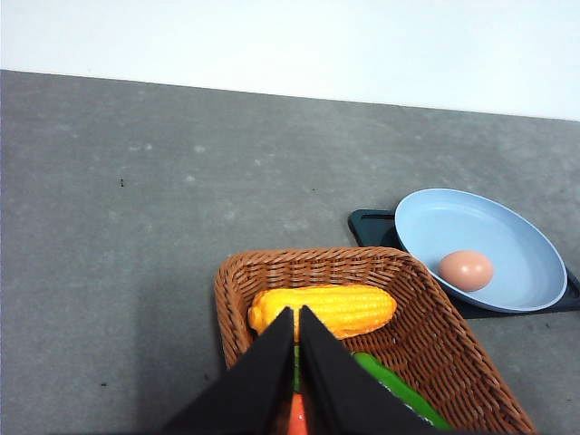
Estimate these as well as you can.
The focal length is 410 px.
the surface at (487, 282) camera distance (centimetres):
44.1
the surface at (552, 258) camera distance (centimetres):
50.2
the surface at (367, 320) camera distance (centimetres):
34.9
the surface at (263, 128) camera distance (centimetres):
66.8
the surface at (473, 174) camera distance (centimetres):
70.2
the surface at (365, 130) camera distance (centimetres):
74.4
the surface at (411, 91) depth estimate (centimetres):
85.8
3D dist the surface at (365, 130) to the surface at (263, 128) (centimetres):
19.4
